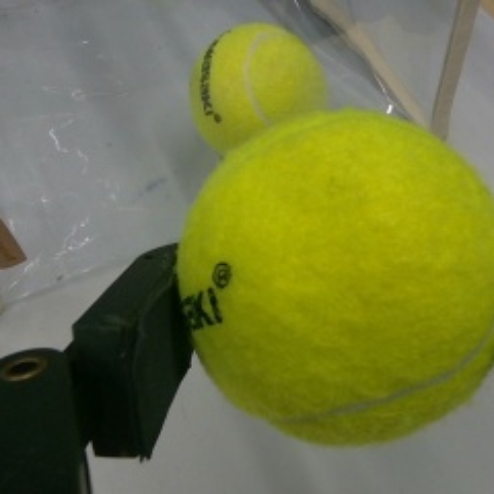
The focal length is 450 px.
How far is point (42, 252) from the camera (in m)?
0.205
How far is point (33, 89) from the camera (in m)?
0.253
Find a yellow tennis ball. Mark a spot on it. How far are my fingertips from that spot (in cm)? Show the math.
Where the fingertips would meet: at (335, 272), depth ≈ 11.2 cm
Yellow tennis ball: at (344, 264), depth ≈ 6.6 cm
Forward = object depth - fingertip depth = 6.6 - 11.2 = -4.6 cm
Right of the fingertips ≈ -0.2 cm
Down from the fingertips ≈ -0.4 cm
Total distance = sqrt(forward^2 + right^2 + down^2) = sqrt((-4.6)^2 + (-0.2)^2 + (-0.4)^2) = 4.6 cm
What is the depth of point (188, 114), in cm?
25.4
